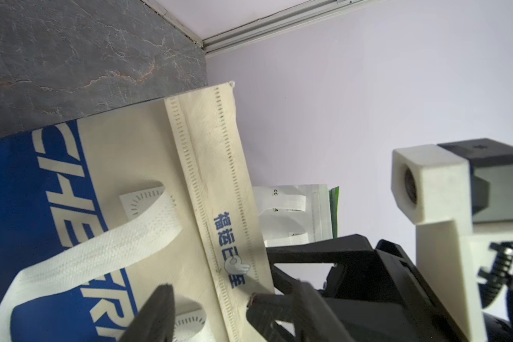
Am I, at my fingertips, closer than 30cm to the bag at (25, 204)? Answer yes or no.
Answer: Yes
